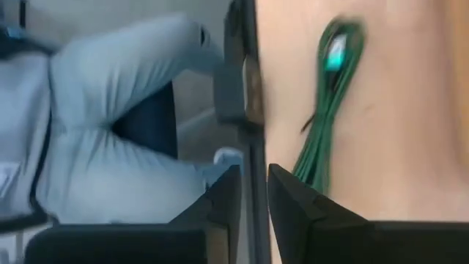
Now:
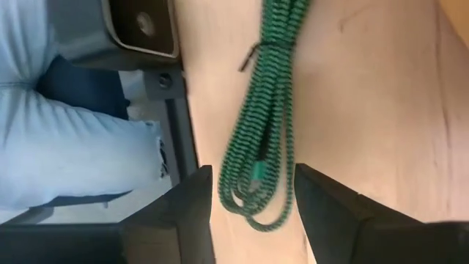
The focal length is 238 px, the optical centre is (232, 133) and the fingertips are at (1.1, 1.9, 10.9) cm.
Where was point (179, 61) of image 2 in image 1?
[262, 123]
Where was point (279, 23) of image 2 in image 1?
[327, 103]
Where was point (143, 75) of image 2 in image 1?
[239, 130]
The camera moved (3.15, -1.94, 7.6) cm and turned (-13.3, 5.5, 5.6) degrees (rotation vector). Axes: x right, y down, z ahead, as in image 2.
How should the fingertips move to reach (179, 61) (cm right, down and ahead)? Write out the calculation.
Same point in image 1: (262, 123)
Lens distortion: small
Corrected for the turn = (262, 123) rotated by (13.3, -5.5, -5.6) degrees = (236, 65)
Shift in x = 236 − 179 = 57 px
Pixels from centre = 236 − 232 = 4 px
Depth = (focal length × move right − pixels from centre × move ahead) ÷ shift = (238 × 3.15 − 4 × 7.6) ÷ 57 = (749.7 − 30.4) ÷ 57 = 719.3 ÷ 57 = 12.6 cm
Right of the camera = (x − centre x) × depth ÷ focal length = (179 − 232) × 12.6 ÷ 238 = -2.8 cm
Down from the camera = (y − centre y) × depth ÷ focal length = (61 − 133) × 12.6 ÷ 238 = -3.8 cm
From the fingertips = (right, down, depth) − fingertips = (-2.8, -3.8, 12.6) − (1.1, 1.9, 10.9) = (-3.9, -5.7, 1.7) cm
If I closed now, would that point be between the fingertips? no
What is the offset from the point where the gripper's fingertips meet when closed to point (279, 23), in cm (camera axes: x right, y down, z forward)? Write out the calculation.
Same point in image 1: (327, 103)
Lens distortion: small
Corrected for the turn = (327, 103) rotated by (13.3, -5.5, -5.6) degrees = (300, 38)
Shift in x = 300 − 279 = 21 px
Pixels from centre = 300 − 232 = 68 px
Depth = (focal length × move right − pixels from centre × move ahead) ÷ shift = (238 × 3.15 − 68 × 7.6) ÷ 21 = (749.7 − 516.8) ÷ 21 = 232.9 ÷ 21 = 11.1 cm
Right of the camera = (x − centre x) × depth ÷ focal length = (279 − 232) × 11.1 ÷ 238 = 2.2 cm
Down from the camera = (y − centre y) × depth ÷ focal length = (23 − 133) × 11.1 ÷ 238 = -5.1 cm
From the fingertips = (right, down, depth) − fingertips = (2.2, -5.1, 11.1) − (1.1, 1.9, 10.9) = (1.1, -7.0, 0.2) cm
If I closed now, would that point be between the fingertips? no
